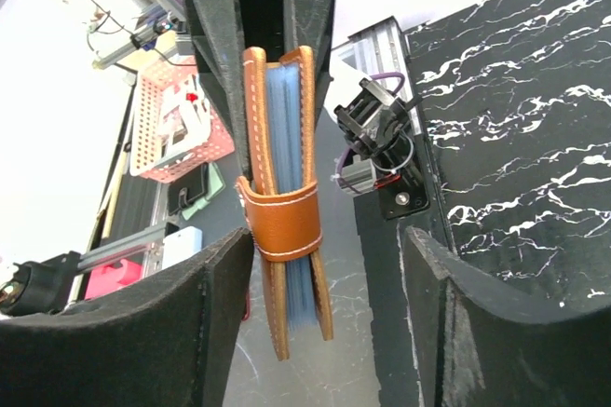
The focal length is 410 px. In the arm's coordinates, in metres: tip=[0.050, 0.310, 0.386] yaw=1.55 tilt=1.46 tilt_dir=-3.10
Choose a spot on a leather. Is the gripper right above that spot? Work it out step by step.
Leather: pixel (281, 215)
Where the gripper would land: (325, 235)
Offset right in the image: about 0.001 m
Offset up in the image: about -0.006 m, ignoring height (the point only appears above the landing spot because of the viewpoint)
Image right, in the arm's axes = (cos(yaw), sin(yaw)) = (cos(1.55), sin(1.55)) = (0.021, 1.000)
Image up, in the arm's axes = (-sin(yaw), cos(yaw)) = (-1.000, 0.021)
Move = offset right * image right + offset up * image up = 0.001 * (0.021, 1.000) + (-0.006) * (-1.000, 0.021) = (0.006, 0.001) m
New position = tip + move = (0.050, 0.310) + (0.006, 0.001) = (0.056, 0.311) m
Distance to move = sqrt(0.006^2 + 0.001^2) = 0.006 m
Lined up (within 0.02 m)? 0.006 < 0.02, so yes
